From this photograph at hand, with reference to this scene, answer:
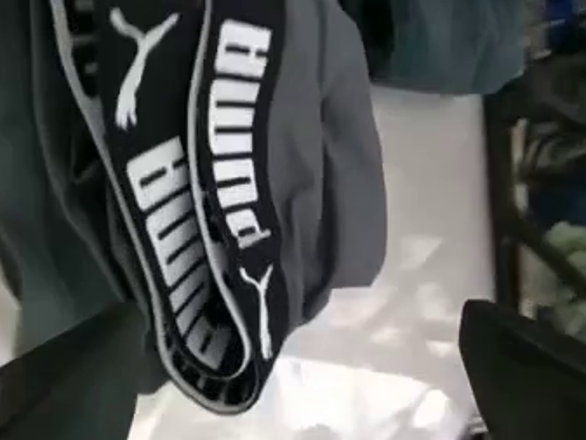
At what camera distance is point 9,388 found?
6.7 cm

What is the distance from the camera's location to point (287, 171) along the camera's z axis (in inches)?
8.03

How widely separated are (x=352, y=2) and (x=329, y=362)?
0.862ft

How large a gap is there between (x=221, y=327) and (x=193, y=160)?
0.06 m

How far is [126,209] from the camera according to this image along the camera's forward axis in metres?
0.16

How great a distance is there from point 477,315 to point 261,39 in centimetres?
11.8

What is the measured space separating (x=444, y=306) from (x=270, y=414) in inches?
12.50

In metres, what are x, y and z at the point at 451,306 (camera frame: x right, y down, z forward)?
(0.173, 0.096, 0.635)

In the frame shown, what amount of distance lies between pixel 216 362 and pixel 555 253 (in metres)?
0.66

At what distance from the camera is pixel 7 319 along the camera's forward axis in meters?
0.21

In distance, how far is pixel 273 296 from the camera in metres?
0.19

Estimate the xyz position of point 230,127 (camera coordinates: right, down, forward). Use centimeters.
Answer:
(-2.0, -2.9, 17.9)

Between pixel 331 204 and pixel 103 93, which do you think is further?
pixel 331 204

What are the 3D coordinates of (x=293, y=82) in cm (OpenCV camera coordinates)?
(0.0, -4.9, 20.2)

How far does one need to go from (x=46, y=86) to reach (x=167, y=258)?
0.06 metres

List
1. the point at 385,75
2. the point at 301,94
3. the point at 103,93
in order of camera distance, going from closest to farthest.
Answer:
the point at 103,93
the point at 301,94
the point at 385,75

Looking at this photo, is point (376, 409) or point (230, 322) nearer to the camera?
point (230, 322)

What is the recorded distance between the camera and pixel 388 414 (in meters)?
0.50

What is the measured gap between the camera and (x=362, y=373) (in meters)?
0.46

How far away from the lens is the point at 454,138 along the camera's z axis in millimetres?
645

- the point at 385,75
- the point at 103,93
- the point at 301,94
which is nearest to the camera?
the point at 103,93

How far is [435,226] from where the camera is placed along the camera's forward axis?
593mm
